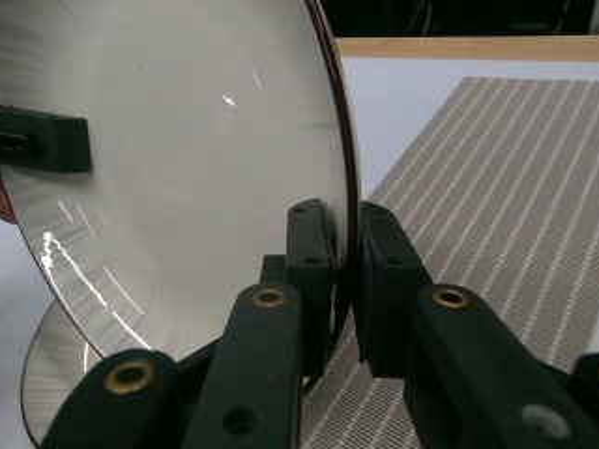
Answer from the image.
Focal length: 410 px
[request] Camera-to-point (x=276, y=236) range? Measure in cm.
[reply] approximately 13.2 cm
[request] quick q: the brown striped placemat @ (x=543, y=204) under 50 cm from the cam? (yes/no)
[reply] yes
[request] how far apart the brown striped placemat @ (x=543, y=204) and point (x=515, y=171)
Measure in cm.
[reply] approximately 3.7 cm
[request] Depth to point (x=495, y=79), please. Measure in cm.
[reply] approximately 36.2 cm
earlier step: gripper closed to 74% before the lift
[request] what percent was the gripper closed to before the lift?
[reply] 74%
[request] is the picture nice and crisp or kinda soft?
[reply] kinda soft and grainy
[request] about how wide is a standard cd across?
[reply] about 12 cm
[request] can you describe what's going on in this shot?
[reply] a dark gripper is pinching the rim of a pale dish with a brown edge, holding it tilted up on its side. another similar-looking dish is partly visible at the lower left, and a striped woven mat lies on a white surface to the right. a strip of light wood and a dark area are at the top.
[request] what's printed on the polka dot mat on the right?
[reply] it's not polka dot, it has stripes
